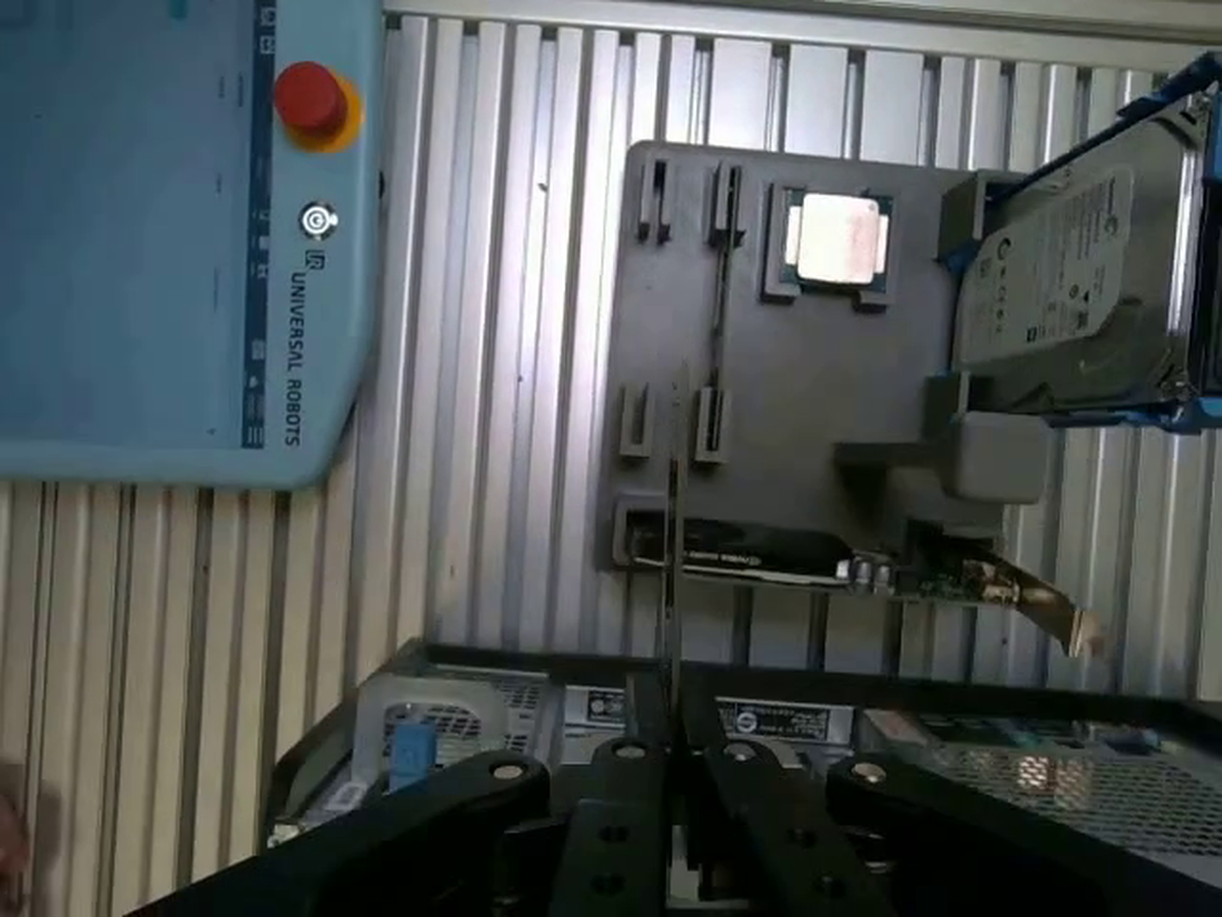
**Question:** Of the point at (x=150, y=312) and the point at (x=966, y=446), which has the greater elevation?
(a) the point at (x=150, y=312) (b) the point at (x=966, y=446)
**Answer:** (b) the point at (x=966, y=446)

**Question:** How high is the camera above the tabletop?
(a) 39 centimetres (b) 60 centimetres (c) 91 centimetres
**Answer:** (a) 39 centimetres

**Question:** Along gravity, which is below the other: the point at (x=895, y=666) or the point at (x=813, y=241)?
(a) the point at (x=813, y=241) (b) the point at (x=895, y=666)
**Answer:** (b) the point at (x=895, y=666)

